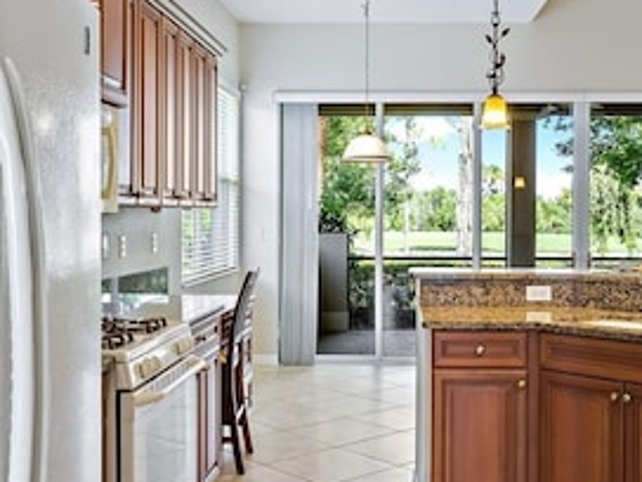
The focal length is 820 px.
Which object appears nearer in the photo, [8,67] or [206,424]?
[8,67]

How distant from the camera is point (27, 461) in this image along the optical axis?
1.10 meters

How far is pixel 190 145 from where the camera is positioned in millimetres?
4962

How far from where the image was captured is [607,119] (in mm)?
6980

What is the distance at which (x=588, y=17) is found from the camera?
22.3 feet

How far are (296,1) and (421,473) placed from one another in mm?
4084

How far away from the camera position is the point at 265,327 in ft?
24.4

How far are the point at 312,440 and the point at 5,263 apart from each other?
410 cm

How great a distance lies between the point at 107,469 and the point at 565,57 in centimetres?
563

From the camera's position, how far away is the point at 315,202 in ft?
24.3

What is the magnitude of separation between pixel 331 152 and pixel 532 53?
6.49 feet

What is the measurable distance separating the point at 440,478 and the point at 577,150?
14.6ft

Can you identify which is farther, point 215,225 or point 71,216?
point 215,225

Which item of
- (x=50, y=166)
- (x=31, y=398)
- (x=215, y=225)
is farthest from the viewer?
(x=215, y=225)

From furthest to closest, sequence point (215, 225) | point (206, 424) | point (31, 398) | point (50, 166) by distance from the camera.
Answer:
1. point (215, 225)
2. point (206, 424)
3. point (50, 166)
4. point (31, 398)

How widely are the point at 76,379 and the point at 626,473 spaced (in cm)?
227

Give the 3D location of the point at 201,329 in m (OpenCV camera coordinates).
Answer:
(-0.51, 0.39, 3.61)

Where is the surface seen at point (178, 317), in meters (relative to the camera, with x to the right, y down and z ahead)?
(-0.59, 0.32, 3.46)

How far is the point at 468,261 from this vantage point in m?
7.32

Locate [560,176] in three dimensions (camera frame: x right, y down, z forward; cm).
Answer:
(213, -57, 712)

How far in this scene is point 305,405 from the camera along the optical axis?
5.94 metres

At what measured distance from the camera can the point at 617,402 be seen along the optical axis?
3.00 metres

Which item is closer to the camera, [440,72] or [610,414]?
[610,414]
